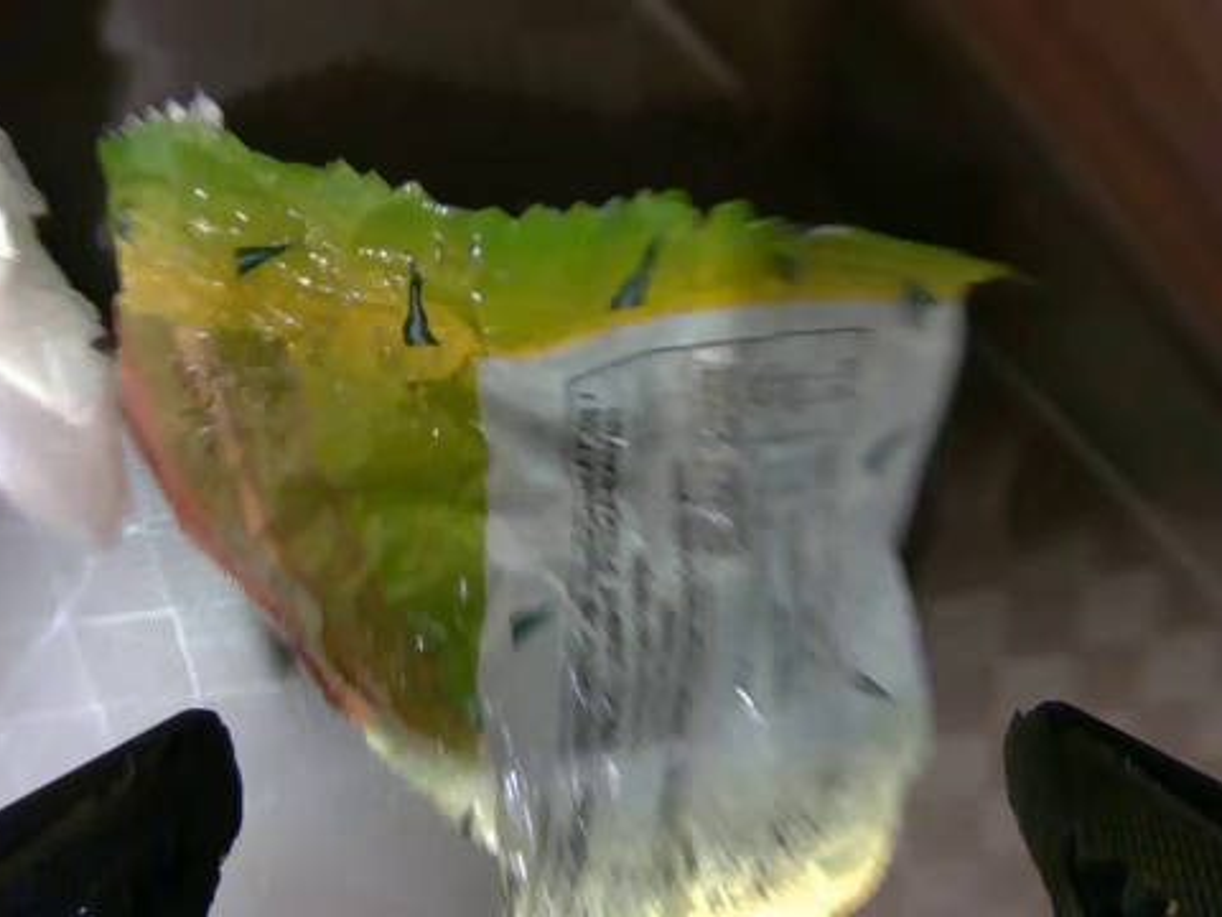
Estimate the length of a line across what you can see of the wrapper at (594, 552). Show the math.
Real size ≈ 7.6 cm
Edge pixels: (156, 469), (909, 612)
Size in pixels = √((909 - 156)² + (612 - 469)²) = 766 px
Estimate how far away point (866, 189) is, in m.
0.097
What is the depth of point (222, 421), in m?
0.068
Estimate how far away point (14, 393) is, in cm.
7.2
